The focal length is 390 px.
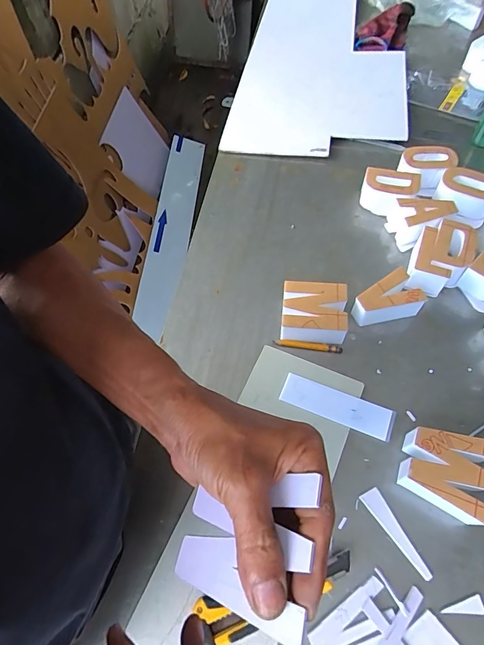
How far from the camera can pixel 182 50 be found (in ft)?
6.837

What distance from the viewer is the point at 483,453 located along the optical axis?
16.11 inches

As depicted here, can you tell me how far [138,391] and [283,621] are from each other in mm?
155

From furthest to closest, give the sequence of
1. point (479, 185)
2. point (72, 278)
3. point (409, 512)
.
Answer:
point (479, 185), point (409, 512), point (72, 278)

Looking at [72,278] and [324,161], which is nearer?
[72,278]

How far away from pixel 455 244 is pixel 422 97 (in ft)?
1.464

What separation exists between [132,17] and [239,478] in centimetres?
208.7

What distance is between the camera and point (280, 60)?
0.962m

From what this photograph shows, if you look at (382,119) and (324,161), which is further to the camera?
(382,119)

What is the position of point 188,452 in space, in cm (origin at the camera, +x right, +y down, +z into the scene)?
(-3.2, 7.8, 23.4)

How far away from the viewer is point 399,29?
2.997 ft

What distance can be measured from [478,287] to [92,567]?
0.557 metres

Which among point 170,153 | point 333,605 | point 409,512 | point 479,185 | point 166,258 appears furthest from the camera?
point 170,153

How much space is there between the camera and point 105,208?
4.758 feet

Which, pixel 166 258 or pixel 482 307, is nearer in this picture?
pixel 482 307

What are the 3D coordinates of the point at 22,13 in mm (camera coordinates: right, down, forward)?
(-593, -837, 1055)

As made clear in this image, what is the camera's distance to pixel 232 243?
617 mm

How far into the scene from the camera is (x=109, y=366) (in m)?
0.280

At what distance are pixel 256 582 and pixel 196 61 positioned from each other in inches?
94.89

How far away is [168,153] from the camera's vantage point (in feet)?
5.722

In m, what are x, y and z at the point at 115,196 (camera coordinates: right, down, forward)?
(-0.481, -0.478, 1.483)

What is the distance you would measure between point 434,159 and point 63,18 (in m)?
1.262

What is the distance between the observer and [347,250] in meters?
0.610
